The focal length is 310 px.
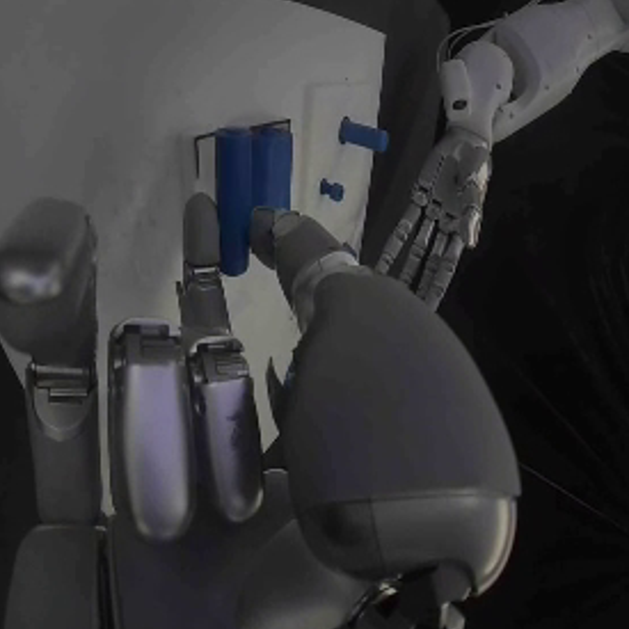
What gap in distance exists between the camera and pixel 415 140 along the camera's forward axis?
20.00 inches

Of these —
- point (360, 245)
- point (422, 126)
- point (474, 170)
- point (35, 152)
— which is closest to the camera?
point (35, 152)

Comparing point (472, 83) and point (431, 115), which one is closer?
point (472, 83)

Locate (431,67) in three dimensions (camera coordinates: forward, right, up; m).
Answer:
(0.484, 0.229, 0.358)

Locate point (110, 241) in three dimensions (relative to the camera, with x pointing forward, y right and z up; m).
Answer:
(0.128, -0.099, 0.029)

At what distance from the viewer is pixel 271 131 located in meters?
0.167

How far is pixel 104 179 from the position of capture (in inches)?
4.50

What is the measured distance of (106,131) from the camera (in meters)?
0.107

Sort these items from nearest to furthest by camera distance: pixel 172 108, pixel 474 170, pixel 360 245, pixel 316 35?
pixel 172 108
pixel 316 35
pixel 474 170
pixel 360 245

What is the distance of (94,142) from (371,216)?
0.369 m

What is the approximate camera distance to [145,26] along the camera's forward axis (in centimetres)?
10.1

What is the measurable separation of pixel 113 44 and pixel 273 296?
200mm

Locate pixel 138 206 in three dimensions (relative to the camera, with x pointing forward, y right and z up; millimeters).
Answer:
(135, -88, 44)

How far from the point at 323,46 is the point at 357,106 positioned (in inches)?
3.30

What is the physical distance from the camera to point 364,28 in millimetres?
260

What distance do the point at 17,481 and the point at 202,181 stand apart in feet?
0.626

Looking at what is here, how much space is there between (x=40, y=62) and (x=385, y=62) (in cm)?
35.8

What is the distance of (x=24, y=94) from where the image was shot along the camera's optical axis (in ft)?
0.229

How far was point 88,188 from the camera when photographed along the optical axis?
110 millimetres

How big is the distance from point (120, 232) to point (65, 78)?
0.215 feet

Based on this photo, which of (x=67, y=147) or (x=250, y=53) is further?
(x=250, y=53)

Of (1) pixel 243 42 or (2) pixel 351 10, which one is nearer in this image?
(1) pixel 243 42

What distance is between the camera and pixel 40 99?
0.076 m
